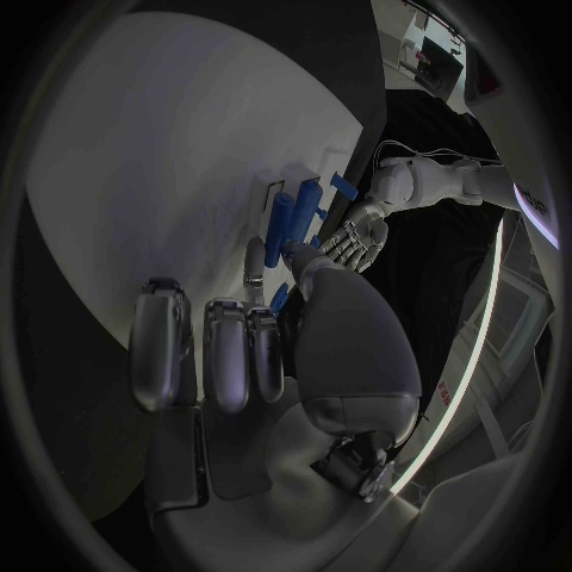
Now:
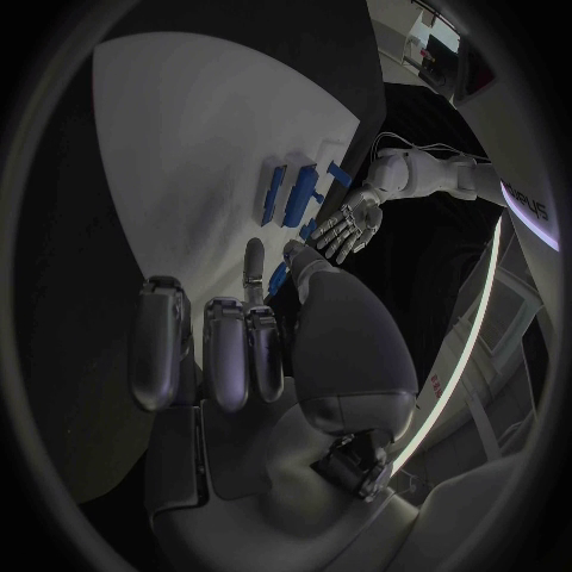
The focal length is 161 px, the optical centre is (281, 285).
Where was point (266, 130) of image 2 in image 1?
[257, 137]
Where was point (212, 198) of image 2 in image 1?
[191, 227]
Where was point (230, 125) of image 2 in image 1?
[207, 132]
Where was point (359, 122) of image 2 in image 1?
[362, 127]
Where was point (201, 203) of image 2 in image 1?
[177, 235]
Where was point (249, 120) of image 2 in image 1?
[233, 125]
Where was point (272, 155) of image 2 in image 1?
[266, 168]
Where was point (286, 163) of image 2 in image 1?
[283, 178]
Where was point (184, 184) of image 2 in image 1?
[149, 214]
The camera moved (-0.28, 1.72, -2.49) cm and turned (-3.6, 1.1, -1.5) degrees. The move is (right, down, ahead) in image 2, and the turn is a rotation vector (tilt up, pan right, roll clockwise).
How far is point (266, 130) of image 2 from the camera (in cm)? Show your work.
In image 1: (257, 137)
Lens distortion: small
Without the rotation = (257, 137) rotated by (3.6, -1.1, 1.5) degrees = (256, 116)
Parallax in y = 116 − 130 = -14 px
Pixels from centre = 116 − 285 = -169 px
Depth = (focal length × move down − pixels from centre × move ahead) ÷ parallax = (161 × 1.72 − (-169) × (-2.49)) ÷ (-14) = (276.92 − 420.81) ÷ (-14) = -143.89 ÷ (-14) = 10.3 cm
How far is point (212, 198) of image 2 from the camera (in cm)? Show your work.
In image 1: (191, 227)
Lens distortion: too large to triangulate
Depth ≈ 10.4 cm
